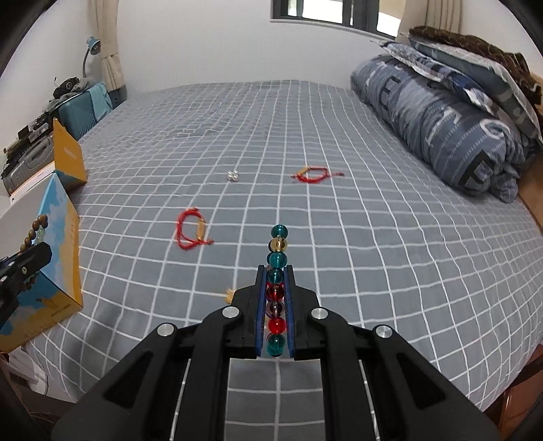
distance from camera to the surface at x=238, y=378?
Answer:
approximately 15.7 cm
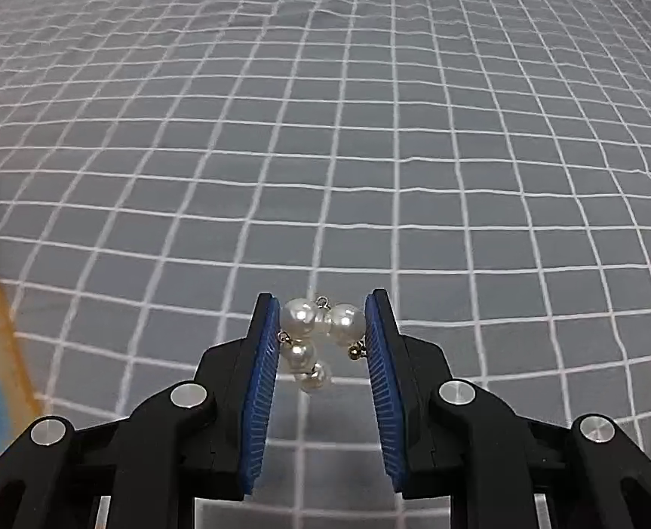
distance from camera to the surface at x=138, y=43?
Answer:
approximately 46.9 cm
